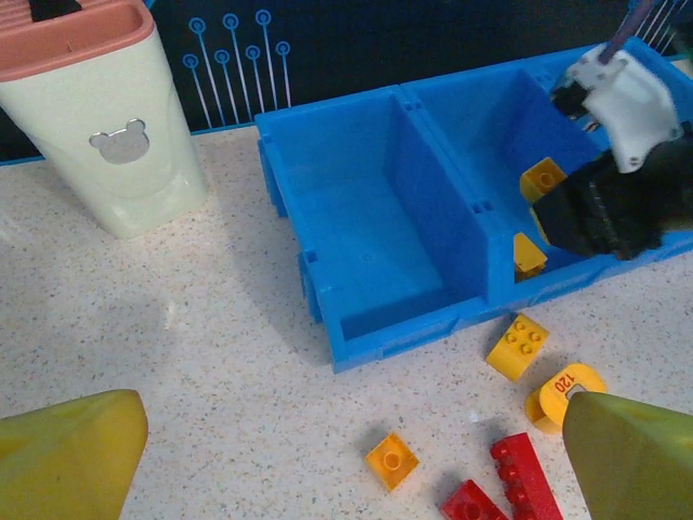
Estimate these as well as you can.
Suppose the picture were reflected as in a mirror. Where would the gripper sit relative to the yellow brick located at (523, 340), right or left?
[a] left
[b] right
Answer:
[b]
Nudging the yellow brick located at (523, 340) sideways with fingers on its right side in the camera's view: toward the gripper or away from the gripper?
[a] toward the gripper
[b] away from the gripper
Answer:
[a]
